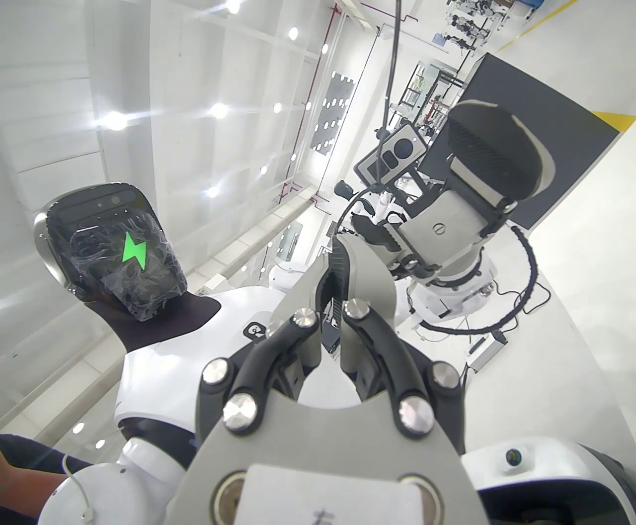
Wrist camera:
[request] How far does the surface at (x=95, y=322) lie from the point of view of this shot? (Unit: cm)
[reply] 299.9 centimetres
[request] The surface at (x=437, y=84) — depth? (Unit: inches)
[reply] 170.5 inches
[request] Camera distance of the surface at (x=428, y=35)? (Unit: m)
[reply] 4.614 metres
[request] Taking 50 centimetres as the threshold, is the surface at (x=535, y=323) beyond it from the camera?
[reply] Yep
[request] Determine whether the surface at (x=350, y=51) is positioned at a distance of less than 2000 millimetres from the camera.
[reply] Nope
